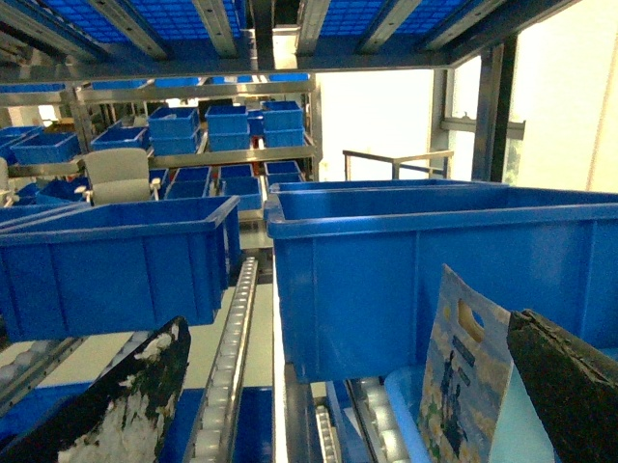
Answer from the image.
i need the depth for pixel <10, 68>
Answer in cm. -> About 81.8 cm.
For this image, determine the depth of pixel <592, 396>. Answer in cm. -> About 7.5 cm.
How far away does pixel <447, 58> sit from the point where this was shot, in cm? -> About 91.3 cm.
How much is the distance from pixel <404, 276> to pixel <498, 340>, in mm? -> About 153 mm.
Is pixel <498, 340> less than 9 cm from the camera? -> No.
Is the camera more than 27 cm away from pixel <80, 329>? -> Yes.
